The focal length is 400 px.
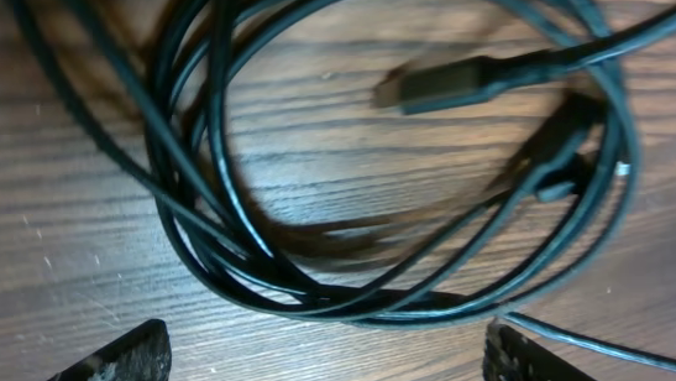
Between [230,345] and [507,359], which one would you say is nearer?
[507,359]

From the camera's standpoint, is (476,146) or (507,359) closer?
(507,359)

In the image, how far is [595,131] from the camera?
0.142 metres

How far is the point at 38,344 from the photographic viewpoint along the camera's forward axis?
0.130 m

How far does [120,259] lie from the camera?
12.1 cm

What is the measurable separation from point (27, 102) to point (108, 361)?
64 mm

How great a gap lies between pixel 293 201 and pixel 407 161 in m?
0.038

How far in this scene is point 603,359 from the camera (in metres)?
0.251

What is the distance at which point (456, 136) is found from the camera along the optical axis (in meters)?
0.129

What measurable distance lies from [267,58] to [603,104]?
0.109m

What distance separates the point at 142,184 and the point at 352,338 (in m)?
0.110

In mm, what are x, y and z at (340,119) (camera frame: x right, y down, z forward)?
(1, -20, 115)

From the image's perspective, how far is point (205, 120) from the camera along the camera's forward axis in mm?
103

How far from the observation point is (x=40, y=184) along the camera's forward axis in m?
0.103

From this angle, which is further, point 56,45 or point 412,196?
point 412,196

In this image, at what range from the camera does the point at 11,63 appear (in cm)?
8.7

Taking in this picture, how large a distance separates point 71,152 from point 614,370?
328mm

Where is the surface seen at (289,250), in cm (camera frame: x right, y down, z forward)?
(-1.7, 2.0, 13.7)

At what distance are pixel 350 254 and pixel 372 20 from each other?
3.08 inches

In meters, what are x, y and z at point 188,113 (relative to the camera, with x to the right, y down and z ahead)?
(-0.039, -0.020, 0.103)

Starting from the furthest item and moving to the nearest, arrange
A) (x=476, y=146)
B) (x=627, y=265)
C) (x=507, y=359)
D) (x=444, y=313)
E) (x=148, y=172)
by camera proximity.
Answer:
(x=627, y=265), (x=444, y=313), (x=476, y=146), (x=148, y=172), (x=507, y=359)

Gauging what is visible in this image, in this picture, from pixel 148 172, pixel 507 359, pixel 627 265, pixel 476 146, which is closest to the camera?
pixel 507 359

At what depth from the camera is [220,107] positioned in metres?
0.101
